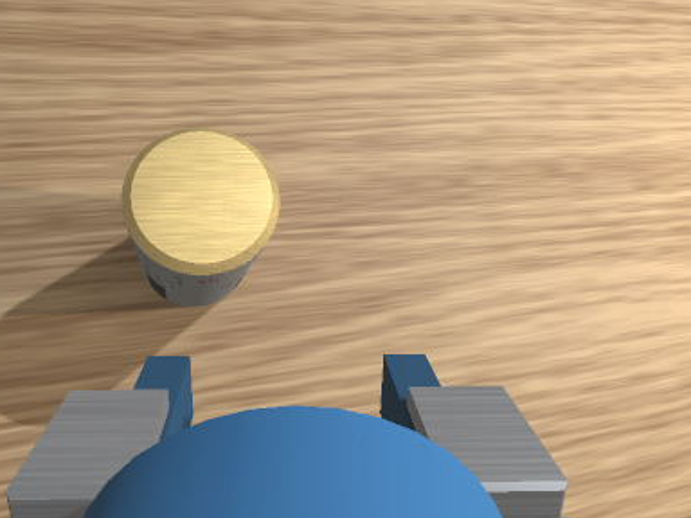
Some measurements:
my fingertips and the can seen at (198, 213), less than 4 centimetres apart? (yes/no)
No.
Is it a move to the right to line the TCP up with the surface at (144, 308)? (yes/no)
No.
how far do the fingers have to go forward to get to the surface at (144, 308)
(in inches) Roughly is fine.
I'd say 6 inches.
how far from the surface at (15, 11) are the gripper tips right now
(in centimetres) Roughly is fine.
approx 34 centimetres
